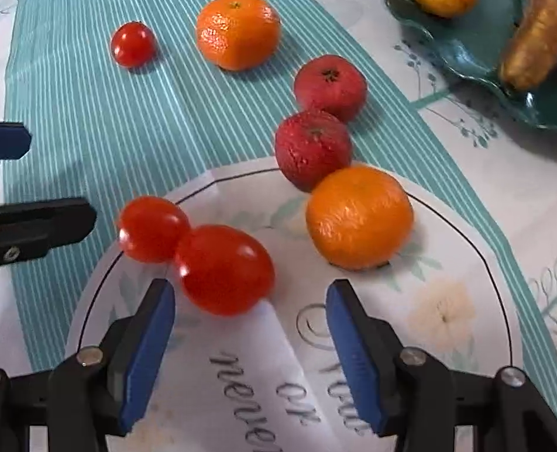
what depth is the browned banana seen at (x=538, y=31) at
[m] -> 0.144 metres
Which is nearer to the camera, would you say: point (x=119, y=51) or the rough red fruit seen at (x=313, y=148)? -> The rough red fruit seen at (x=313, y=148)
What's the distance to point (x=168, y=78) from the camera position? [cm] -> 18.1 centimetres
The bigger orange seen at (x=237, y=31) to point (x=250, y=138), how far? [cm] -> 5.4 centimetres
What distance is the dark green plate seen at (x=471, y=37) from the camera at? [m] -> 0.187 metres
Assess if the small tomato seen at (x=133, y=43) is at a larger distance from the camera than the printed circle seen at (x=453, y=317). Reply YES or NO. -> YES
